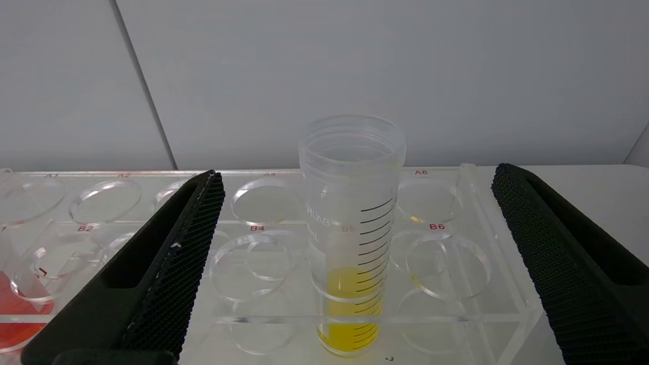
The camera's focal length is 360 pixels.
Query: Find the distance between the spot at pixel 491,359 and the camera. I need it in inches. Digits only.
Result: 6.7
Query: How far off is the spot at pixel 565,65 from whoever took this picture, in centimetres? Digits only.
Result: 26.0
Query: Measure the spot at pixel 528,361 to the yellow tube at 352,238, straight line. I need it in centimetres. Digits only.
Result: 13.1
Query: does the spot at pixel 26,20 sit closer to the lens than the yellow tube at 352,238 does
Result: nope
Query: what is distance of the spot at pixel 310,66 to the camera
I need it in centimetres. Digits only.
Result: 26.2
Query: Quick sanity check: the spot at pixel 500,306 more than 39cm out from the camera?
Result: nope
